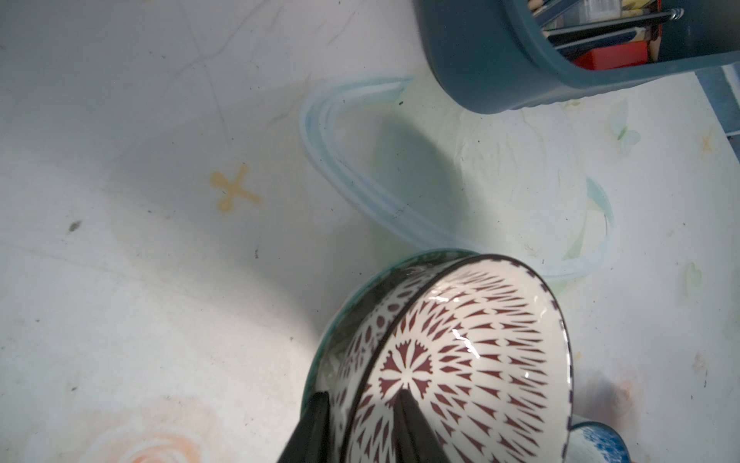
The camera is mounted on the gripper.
Compute the lateral displacement of the white lattice bowl at (460, 360) from the center of the fingertips. (in centimeters) Answer in a sentence. I need to move sideways to line up with the white lattice bowl at (460, 360), and the move is 5.3 cm to the right.
Approach-axis distance from fingertips to the white lattice bowl at (460, 360), please. (in centimeters) Answer in a sentence. The axial distance from the jaws to the white lattice bowl at (460, 360) is 3.6 cm.
